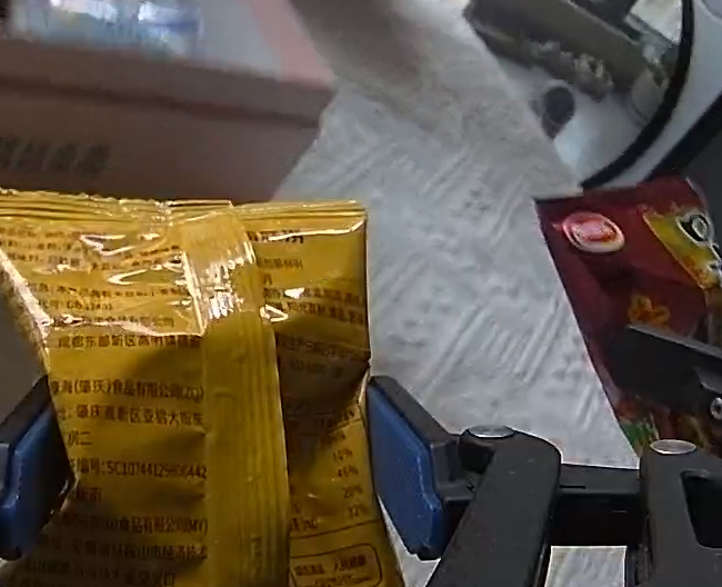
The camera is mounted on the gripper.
lens-to-point 435,366 distance - 32.5 cm
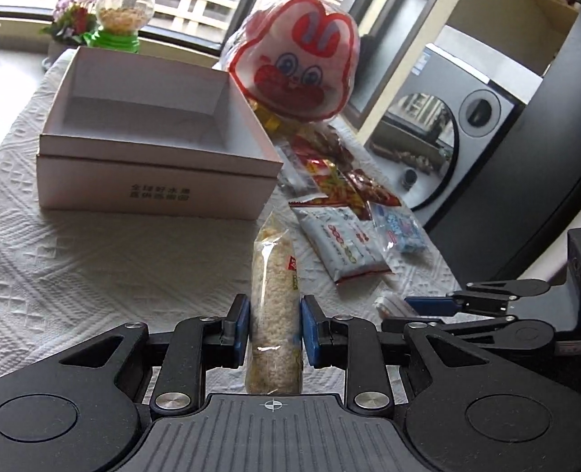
lens-to-point 347,298 distance - 30.4 cm
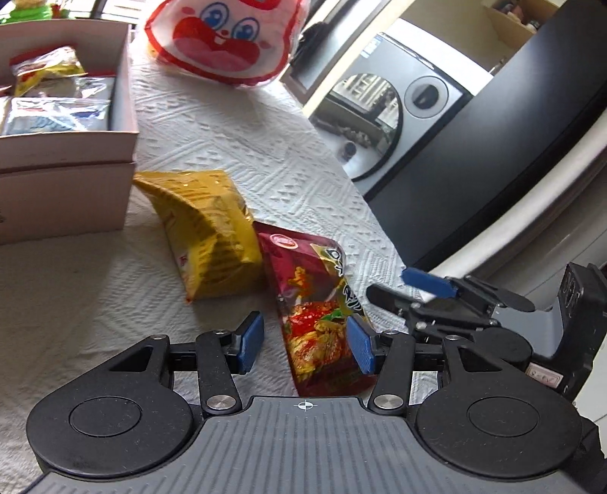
lens-to-point 397,443 distance - 4.6 cm
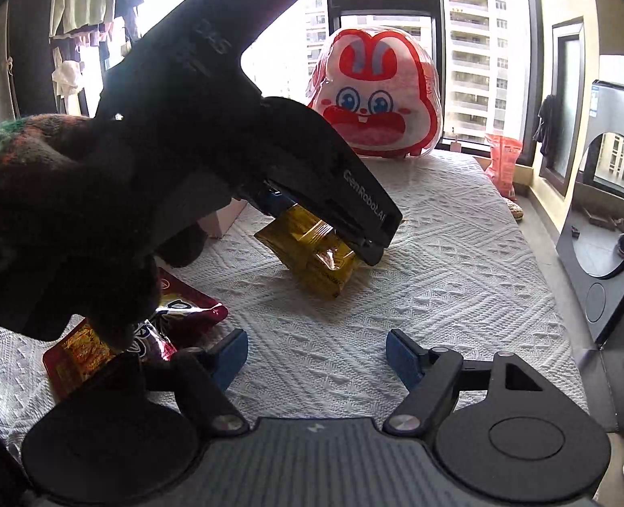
lens-to-point 158,335 distance - 15.0 cm
